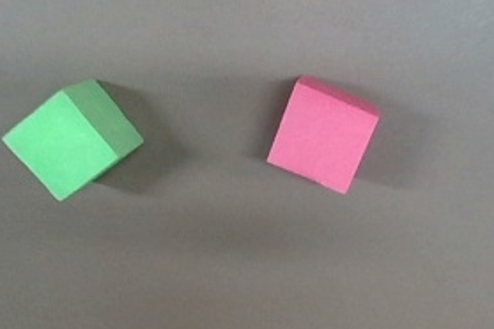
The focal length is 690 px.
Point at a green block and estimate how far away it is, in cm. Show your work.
Location: (75, 138)
Opposite edges: (31, 170), (117, 105)
Span in pixels = √((117 - 31)² + (170 - 105)²) = 108 px
True span ≈ 7.7 cm
Depth = focal length · true span / span in pixels = 690 · 7.7 / 108 = 49.2 cm
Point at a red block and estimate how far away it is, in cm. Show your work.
Location: (324, 135)
Opposite edges: (304, 177), (341, 91)
Span in pixels = √((341 - 304)² + (177 - 91)²) = 94 px
True span ≈ 6.4 cm
Depth = focal length · true span / span in pixels = 690 · 6.4 / 94 = 47.0 cm
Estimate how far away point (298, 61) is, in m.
0.505
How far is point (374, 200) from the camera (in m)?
0.539
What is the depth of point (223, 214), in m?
0.553
